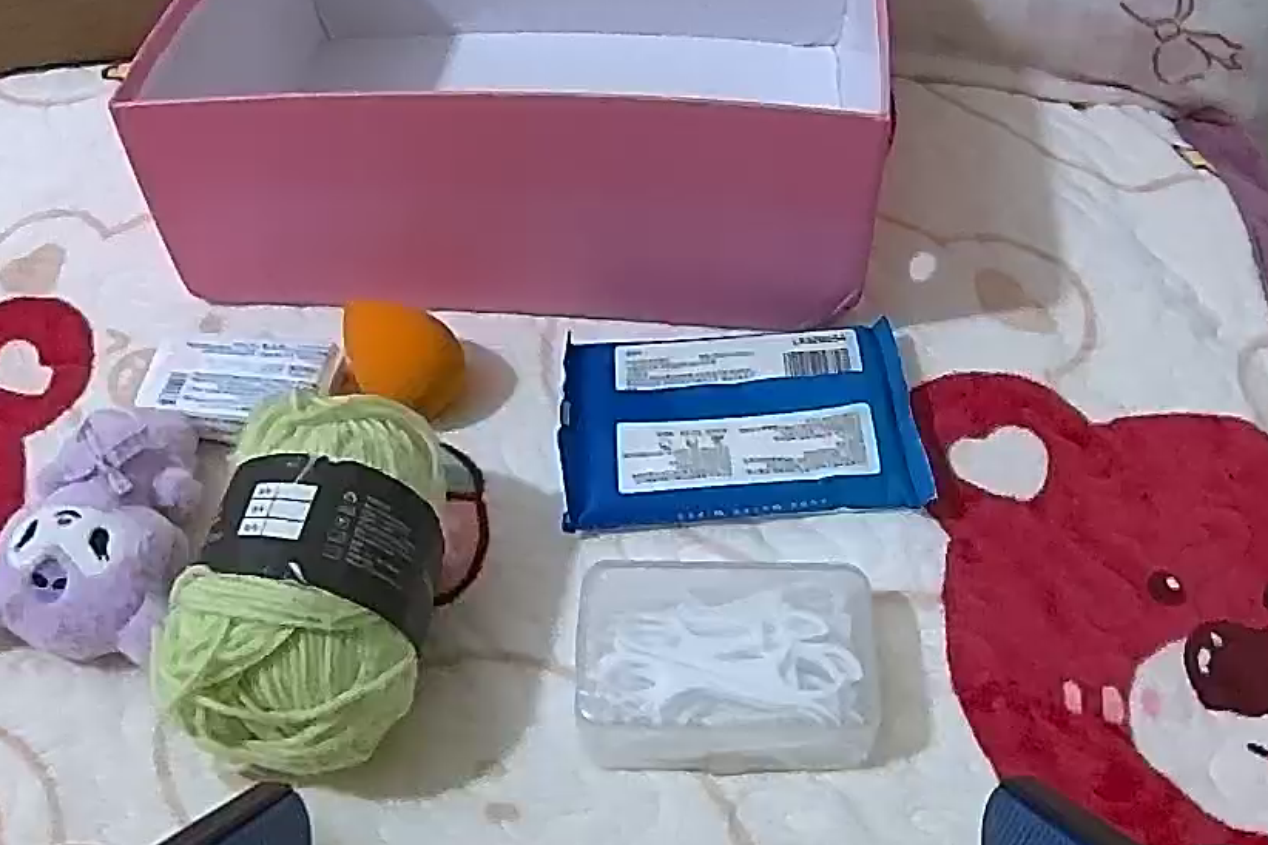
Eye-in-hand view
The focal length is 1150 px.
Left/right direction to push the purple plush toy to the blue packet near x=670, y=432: right.
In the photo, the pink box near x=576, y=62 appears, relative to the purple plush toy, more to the right.
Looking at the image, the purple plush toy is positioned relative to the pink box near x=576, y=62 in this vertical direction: down.
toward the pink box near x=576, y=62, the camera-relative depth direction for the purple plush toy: farther
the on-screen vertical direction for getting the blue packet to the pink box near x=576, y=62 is up
